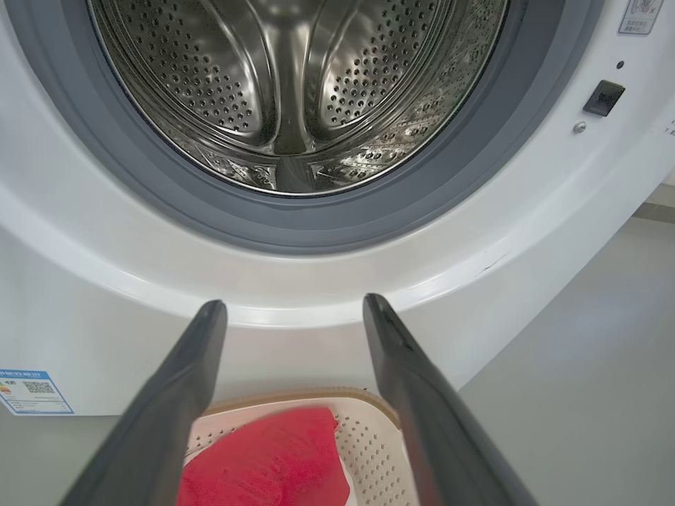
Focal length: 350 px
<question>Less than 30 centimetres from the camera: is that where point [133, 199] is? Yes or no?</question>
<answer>yes</answer>
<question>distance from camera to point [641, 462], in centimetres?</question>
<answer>55.5 centimetres</answer>
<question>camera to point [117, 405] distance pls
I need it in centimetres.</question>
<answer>36.4 centimetres</answer>
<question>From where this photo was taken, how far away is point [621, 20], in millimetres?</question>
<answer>208 millimetres</answer>
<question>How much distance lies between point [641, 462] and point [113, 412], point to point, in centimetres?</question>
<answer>76.3 centimetres</answer>
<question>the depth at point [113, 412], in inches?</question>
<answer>14.7 inches</answer>
